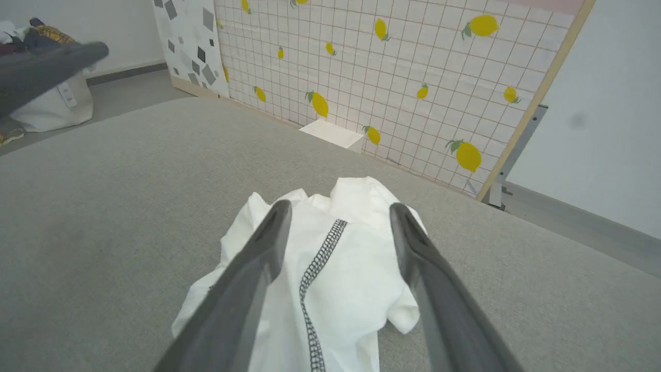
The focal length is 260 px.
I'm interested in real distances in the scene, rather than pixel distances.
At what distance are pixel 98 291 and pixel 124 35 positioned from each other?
2018 mm

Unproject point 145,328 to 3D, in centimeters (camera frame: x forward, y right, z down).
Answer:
(19.7, -14.9, 11.6)

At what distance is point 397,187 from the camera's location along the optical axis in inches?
15.03

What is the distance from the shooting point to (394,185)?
1.273 ft

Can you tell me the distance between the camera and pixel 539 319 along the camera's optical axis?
23.3cm

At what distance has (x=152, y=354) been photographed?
184mm

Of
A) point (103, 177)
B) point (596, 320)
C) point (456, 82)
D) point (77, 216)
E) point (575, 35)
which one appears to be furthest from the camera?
point (456, 82)

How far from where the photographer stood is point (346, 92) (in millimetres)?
956

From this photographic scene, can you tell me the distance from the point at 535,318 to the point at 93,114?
180.0 cm

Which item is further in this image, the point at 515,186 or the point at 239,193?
the point at 515,186

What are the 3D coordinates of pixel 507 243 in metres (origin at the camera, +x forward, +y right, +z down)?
(0.315, 0.222, 0.074)

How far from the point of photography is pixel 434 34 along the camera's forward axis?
0.716 m

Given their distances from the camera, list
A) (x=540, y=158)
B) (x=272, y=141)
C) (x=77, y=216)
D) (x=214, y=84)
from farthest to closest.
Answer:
(x=214, y=84) → (x=540, y=158) → (x=272, y=141) → (x=77, y=216)

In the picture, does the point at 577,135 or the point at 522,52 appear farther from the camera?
the point at 577,135

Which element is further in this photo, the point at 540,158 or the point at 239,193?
the point at 540,158

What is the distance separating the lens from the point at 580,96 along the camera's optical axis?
2.417ft

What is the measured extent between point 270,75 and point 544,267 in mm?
1128

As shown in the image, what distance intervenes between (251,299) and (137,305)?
211 mm

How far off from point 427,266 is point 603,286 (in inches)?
14.08

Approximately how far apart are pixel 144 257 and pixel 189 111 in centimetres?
37.8

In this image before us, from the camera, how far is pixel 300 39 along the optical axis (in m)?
0.946

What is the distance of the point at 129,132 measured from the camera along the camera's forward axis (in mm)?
438

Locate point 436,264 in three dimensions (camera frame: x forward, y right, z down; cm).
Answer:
(7.7, 3.2, 2.4)
